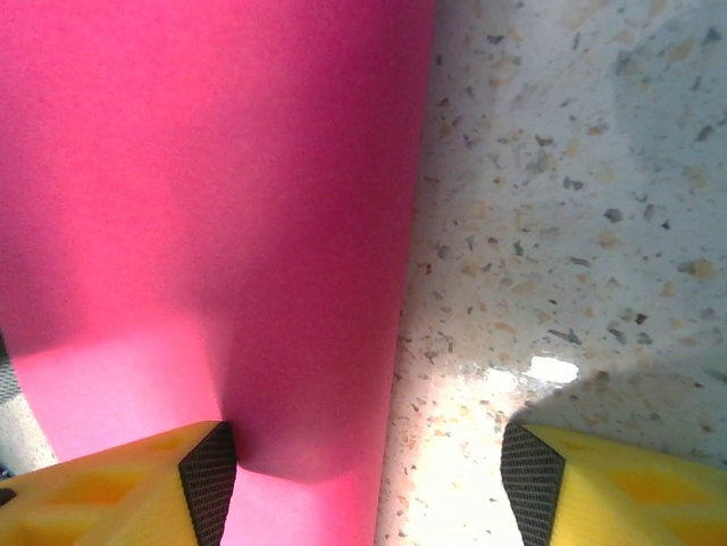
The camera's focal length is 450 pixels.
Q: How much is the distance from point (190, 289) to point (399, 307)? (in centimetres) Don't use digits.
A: Four centimetres
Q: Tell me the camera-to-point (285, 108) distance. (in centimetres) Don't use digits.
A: Six centimetres
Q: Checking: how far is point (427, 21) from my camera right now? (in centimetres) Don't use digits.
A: Six centimetres
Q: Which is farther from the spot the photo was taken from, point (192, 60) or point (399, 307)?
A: Point (399, 307)
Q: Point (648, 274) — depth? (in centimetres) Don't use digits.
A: Seven centimetres
